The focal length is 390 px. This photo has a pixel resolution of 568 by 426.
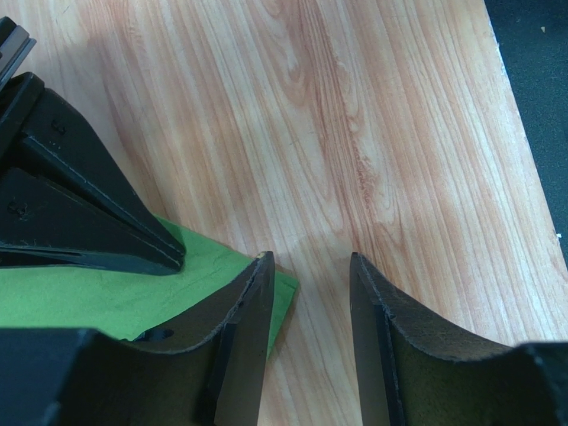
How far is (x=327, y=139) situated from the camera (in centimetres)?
15.4

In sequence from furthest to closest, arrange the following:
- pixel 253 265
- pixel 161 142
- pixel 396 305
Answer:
pixel 161 142, pixel 253 265, pixel 396 305

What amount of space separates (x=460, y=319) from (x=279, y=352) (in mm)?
75

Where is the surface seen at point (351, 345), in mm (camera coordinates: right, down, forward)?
(28, 54, 153)

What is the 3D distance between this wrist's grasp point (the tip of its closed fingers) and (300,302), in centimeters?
2.1

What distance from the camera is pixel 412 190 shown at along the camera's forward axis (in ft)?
0.468

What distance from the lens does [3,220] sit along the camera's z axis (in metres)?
0.114

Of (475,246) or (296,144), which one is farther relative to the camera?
(296,144)

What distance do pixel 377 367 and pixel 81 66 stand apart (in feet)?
0.646

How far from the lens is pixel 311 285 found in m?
0.158

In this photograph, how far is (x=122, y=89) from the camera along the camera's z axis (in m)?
0.189

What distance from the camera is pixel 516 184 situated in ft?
0.425

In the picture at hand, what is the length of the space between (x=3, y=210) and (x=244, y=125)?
90 mm

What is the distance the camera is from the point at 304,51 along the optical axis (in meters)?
0.156

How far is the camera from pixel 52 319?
0.683ft

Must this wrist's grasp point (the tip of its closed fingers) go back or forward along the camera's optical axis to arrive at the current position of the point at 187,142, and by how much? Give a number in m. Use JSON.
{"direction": "forward", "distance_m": 0.028}

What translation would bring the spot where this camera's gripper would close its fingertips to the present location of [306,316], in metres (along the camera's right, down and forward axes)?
(-0.001, 0.023, 0.011)

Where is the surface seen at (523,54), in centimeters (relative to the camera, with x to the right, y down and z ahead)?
(8.6, -5.7, 13.1)

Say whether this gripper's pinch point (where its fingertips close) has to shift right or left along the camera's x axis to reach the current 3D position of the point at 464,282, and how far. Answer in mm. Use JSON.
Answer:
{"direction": "right", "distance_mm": 56}

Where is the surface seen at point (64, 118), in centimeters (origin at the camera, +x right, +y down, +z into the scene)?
(-7.5, -3.2, 13.7)

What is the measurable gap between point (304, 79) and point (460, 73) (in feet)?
0.196

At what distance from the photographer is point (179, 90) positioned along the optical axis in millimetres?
178

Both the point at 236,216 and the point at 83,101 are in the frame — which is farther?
the point at 83,101

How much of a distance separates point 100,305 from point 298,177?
120mm

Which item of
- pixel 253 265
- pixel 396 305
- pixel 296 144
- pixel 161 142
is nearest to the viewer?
pixel 396 305

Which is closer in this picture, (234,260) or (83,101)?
(234,260)

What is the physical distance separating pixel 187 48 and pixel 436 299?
0.150 metres
